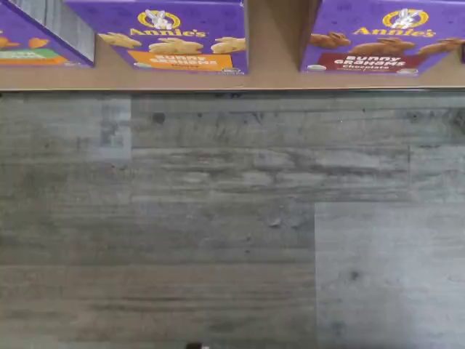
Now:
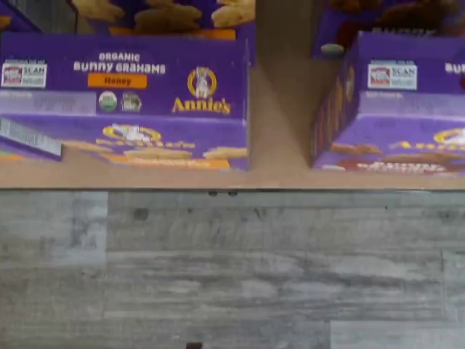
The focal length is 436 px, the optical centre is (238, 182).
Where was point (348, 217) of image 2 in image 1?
[332, 119]
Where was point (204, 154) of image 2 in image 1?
[212, 46]
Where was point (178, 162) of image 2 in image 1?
[191, 60]
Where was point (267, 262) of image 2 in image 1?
[264, 157]
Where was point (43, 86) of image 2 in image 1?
out of view
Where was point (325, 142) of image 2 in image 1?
[307, 36]
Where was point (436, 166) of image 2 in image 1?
[396, 59]
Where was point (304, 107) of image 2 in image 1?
[295, 19]
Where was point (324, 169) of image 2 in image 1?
[310, 70]
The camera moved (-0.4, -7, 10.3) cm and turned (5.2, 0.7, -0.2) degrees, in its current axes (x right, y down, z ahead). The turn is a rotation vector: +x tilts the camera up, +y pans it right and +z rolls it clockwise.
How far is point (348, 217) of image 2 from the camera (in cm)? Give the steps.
Match in image 1: (332, 119)
Lens distortion: small
With the camera's turn undone = (332, 119) rotated by (-5.2, -0.7, 0.2) degrees = (326, 159)
Shift in y = 159 − 217 = -58 px
Pixels from centre = 159 − 182 = -23 px
Depth = (focal length × move down − pixels from centre × move ahead) ÷ shift = (436 × (-7) − (-23) × 10.3) ÷ (-58) = (-3052 − (-236.9)) ÷ (-58) = -2815.1 ÷ (-58) = 48.5 cm
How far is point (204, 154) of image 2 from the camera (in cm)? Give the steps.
Match in image 1: (212, 46)
Lens distortion: small
With the camera's turn undone = (212, 46) rotated by (-5.2, -0.7, 0.2) degrees = (208, 88)
Shift in y = 88 − 154 = -66 px
Pixels from centre = 88 − 182 = -94 px
Depth = (focal length × move down − pixels from centre × move ahead) ÷ shift = (436 × (-7) − (-94) × 10.3) ÷ (-66) = (-3052 − (-968.2)) ÷ (-66) = -2083.8 ÷ (-66) = 31.6 cm
